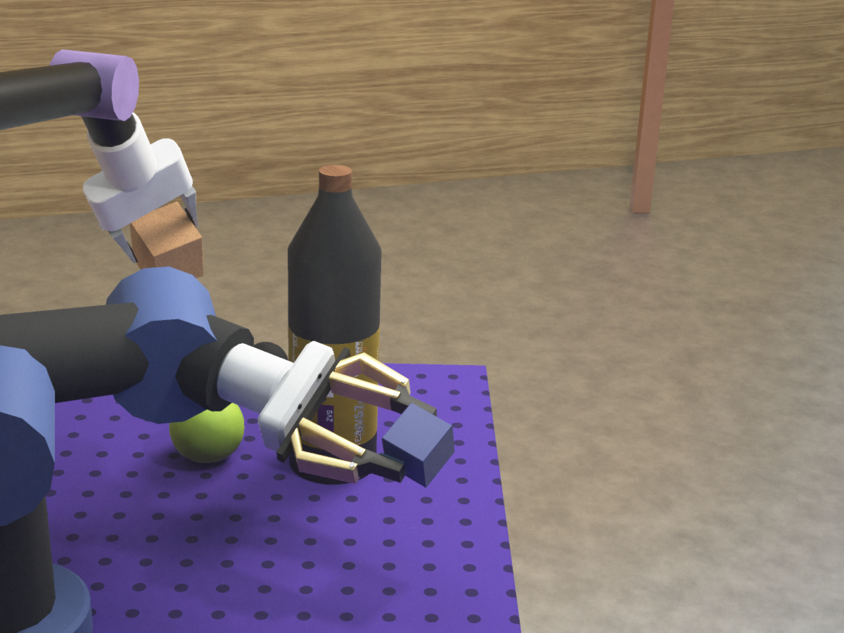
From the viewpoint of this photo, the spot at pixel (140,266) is 169 cm away.
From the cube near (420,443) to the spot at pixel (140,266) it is 68 cm.
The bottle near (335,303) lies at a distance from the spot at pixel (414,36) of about 292 cm.
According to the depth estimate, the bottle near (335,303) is 128 cm from the camera.
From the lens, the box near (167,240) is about 163 cm away.
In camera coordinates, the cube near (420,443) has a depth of 112 cm.
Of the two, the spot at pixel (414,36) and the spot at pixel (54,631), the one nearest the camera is the spot at pixel (54,631).
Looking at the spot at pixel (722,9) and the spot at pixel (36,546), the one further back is the spot at pixel (722,9).
